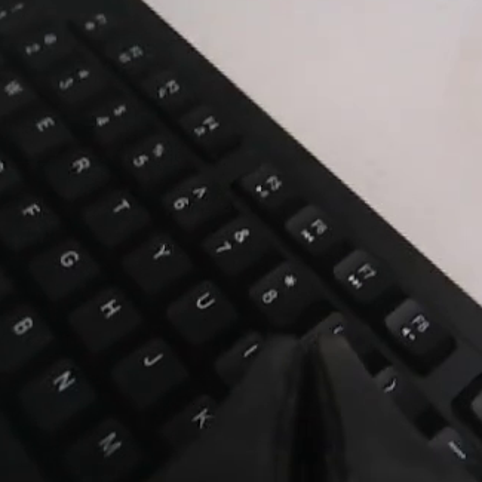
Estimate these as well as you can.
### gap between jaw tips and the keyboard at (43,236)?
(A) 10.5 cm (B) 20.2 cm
A

